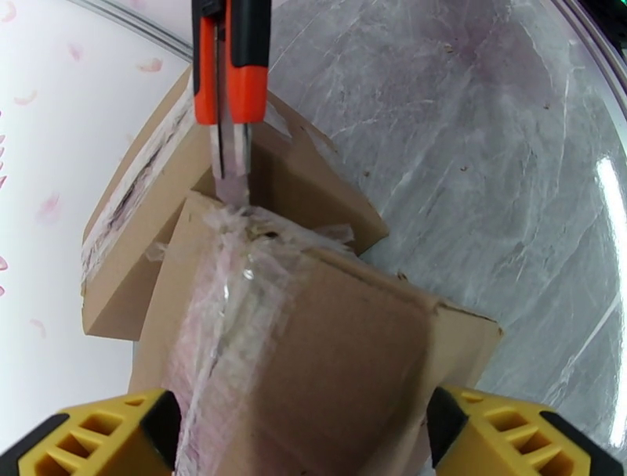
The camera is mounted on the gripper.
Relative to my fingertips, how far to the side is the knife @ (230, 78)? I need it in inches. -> 1.1 in left
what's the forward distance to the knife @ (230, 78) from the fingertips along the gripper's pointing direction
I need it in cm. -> 5.3 cm
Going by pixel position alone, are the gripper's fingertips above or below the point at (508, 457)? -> above
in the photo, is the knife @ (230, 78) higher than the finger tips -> yes
